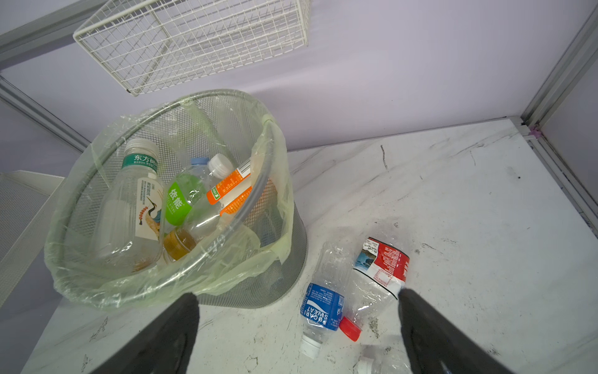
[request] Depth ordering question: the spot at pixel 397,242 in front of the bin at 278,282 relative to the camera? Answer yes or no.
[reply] No.
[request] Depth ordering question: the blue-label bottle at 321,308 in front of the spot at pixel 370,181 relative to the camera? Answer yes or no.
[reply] Yes.
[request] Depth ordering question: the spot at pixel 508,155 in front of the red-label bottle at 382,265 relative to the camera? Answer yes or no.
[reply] No.
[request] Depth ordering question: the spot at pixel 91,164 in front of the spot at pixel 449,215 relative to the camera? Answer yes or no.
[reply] Yes.
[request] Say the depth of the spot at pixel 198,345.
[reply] 39.7 cm.
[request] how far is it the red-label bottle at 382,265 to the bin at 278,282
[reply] 17.4 cm.
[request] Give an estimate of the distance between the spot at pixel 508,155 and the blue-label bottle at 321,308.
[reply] 47.2 cm.
